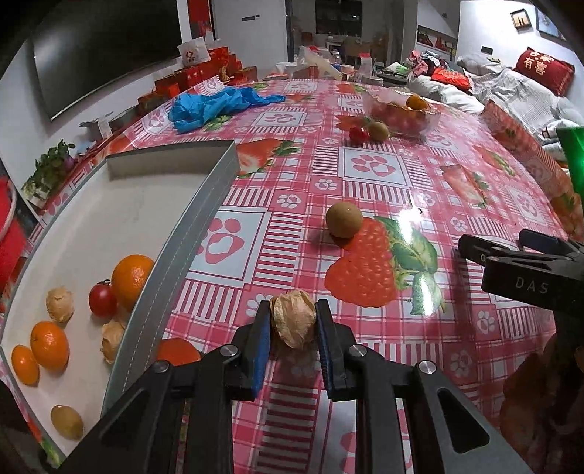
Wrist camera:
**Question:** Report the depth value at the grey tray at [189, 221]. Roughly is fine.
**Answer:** approximately 6 inches

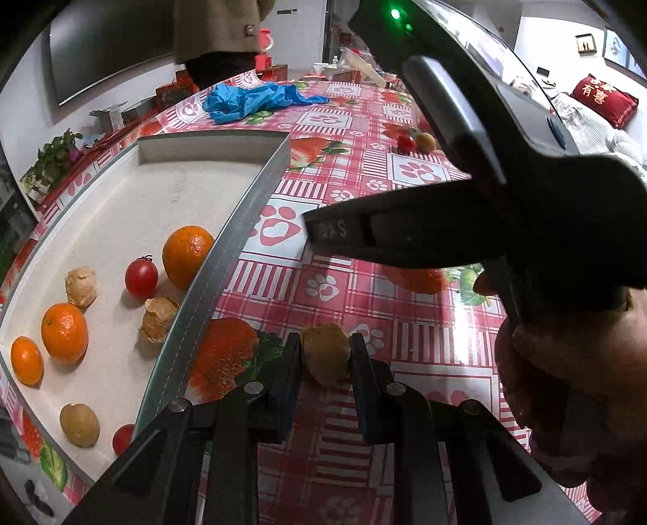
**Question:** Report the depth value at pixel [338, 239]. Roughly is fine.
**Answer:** approximately 3 inches

